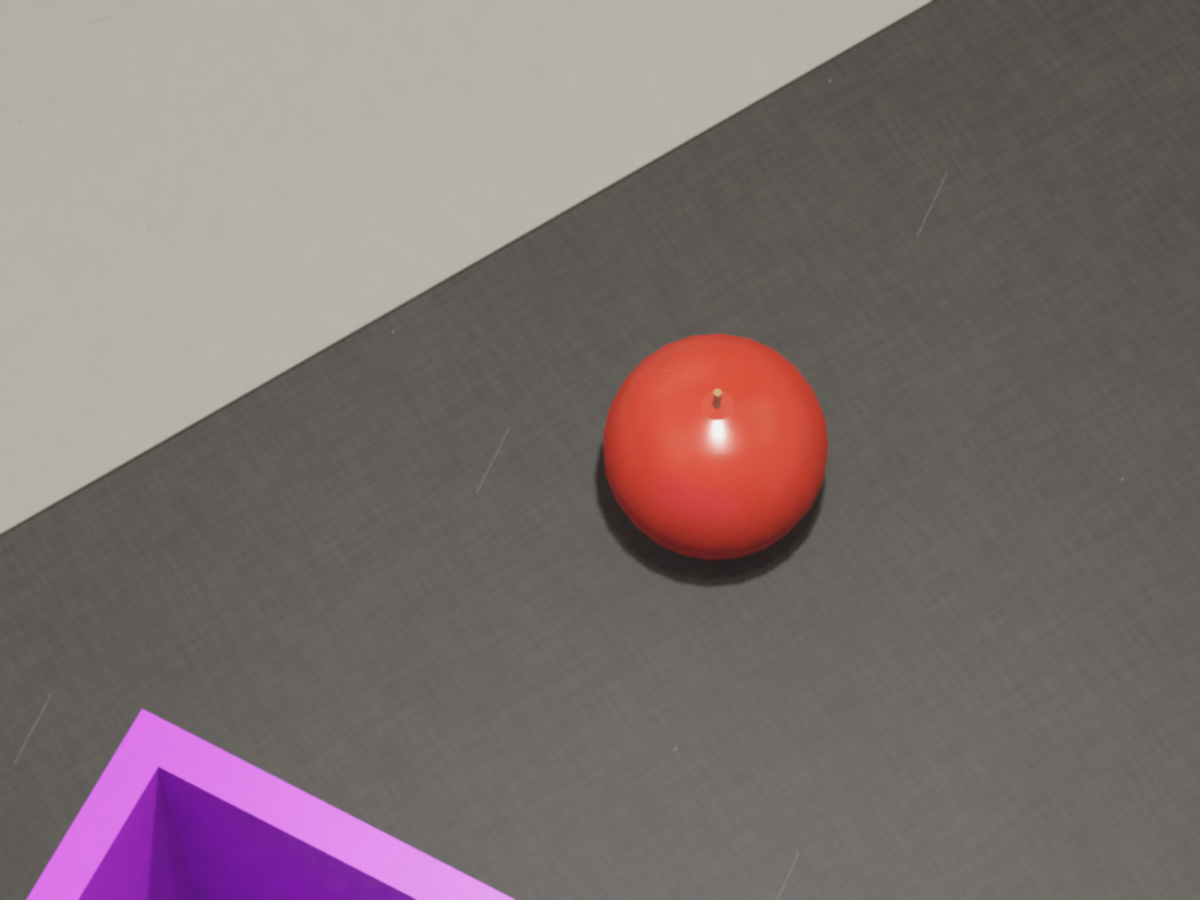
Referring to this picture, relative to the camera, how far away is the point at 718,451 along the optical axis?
1.48 m

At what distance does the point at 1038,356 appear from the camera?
5.123 ft

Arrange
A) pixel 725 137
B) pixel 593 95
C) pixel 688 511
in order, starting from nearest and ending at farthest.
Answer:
pixel 688 511 → pixel 725 137 → pixel 593 95

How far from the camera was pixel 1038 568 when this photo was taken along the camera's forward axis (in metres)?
1.53

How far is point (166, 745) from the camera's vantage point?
1330mm

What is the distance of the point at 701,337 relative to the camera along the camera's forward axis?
4.939 feet

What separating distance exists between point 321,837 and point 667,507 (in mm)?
216

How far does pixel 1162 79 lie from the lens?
160.2 cm

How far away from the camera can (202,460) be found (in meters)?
1.55

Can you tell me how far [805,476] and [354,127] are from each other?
886 mm

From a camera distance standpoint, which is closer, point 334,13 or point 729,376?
point 729,376

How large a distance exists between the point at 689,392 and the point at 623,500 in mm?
44

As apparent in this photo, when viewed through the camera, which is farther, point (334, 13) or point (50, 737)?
point (334, 13)

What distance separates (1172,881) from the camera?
58.63 inches

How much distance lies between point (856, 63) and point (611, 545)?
0.649ft

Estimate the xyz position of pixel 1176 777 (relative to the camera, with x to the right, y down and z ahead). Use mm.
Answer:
(186, 106, 1503)

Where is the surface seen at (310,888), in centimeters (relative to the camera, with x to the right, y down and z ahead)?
(-8.5, 12.8, 136.1)

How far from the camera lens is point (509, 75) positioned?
235.1 centimetres

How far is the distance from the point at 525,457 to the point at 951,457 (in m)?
0.14

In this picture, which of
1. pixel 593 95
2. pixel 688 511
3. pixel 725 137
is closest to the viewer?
pixel 688 511

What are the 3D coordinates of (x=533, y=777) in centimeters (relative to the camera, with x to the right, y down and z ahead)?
(-2.2, 10.6, 150.5)

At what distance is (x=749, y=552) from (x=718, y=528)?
0.082 feet
